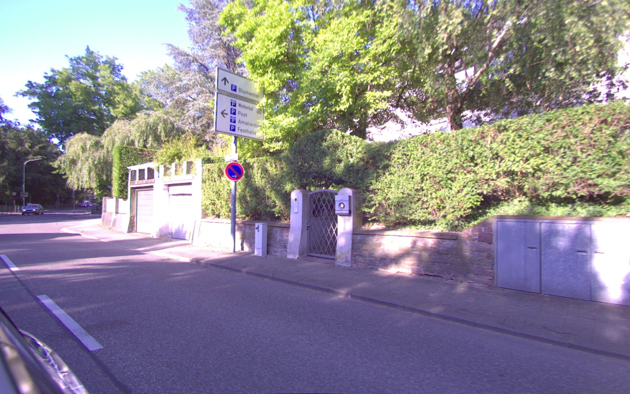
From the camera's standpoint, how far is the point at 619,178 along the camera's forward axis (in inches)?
199

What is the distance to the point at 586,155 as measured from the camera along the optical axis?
17.2ft

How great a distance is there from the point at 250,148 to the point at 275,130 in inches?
110

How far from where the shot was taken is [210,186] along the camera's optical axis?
1237 cm

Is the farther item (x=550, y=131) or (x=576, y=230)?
(x=550, y=131)

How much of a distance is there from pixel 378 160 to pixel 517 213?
10.1 ft

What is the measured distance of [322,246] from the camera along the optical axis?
9537 millimetres

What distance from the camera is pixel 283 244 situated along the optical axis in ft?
30.7

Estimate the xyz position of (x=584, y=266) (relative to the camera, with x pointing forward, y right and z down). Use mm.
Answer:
(5130, 4301, 1076)

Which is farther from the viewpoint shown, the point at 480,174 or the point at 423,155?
the point at 423,155

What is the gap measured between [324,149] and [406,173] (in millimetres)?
2306

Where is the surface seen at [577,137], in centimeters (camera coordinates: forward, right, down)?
(538, 439, -94)

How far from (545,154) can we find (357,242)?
4.06 m

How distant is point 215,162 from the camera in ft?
42.7

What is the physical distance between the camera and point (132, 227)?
17505mm

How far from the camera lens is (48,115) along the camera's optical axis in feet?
103

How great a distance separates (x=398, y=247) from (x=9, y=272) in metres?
8.79

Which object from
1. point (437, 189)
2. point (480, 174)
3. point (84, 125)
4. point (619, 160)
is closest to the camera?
point (619, 160)

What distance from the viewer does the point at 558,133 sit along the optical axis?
5.48 metres

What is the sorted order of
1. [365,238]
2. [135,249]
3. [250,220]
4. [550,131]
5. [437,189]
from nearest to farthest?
[550,131] → [437,189] → [365,238] → [250,220] → [135,249]

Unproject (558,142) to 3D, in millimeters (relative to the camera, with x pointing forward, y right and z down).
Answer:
(5724, 4347, -912)

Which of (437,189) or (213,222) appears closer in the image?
(437,189)

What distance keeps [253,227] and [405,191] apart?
515cm
